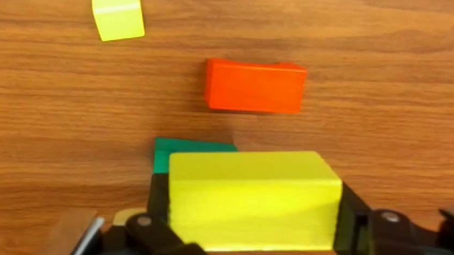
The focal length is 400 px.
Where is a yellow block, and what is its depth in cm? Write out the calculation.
Position in the image: (255, 199)
Endpoints: (169, 202), (339, 200)
Apparent span = √((339 − 169)² + (202 − 200)²) = 170 px
Actual span ≈ 6.2 cm
Depth = focal length × actual span ÷ apparent span = 400 × 6.2 ÷ 170 = 14.6 cm
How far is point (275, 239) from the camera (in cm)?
14.9
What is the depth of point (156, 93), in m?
0.279
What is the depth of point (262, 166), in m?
0.150
